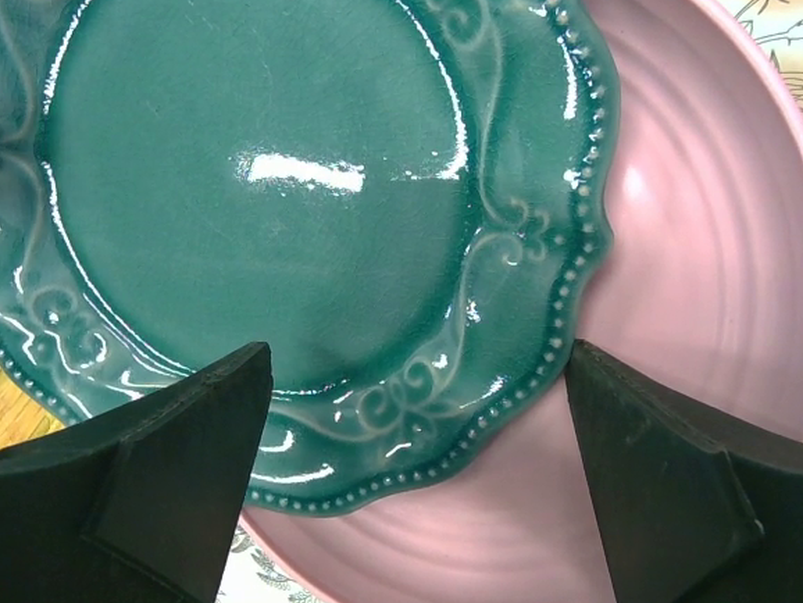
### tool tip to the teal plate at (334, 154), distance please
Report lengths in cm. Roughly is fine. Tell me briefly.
roughly 7 centimetres

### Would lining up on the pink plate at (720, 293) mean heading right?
Yes

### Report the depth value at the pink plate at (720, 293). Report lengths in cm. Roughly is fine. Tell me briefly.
About 15 centimetres.

